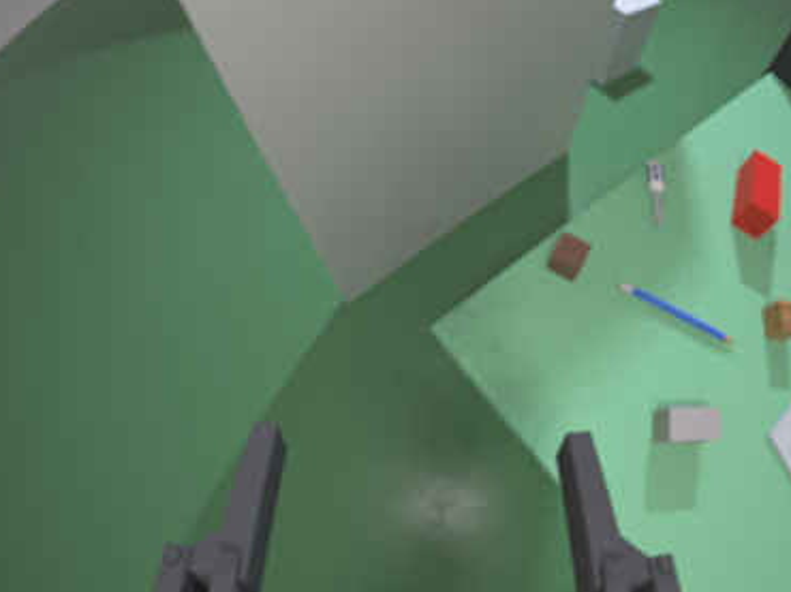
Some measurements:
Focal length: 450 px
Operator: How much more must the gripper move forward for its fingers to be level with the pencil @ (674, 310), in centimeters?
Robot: 24.5 cm along the approach axis.
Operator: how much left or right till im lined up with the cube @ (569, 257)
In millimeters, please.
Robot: 138 mm right, roughly.
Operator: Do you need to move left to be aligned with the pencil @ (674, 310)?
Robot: No.
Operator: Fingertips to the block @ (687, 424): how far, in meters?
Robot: 0.327 m from the fingertips.
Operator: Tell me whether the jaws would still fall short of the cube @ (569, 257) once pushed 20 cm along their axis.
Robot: Yes.
